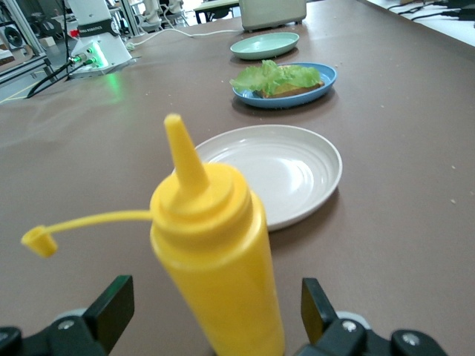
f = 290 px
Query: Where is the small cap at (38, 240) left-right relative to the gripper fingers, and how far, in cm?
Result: 7.7cm to the left
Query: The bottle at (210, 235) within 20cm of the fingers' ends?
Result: yes
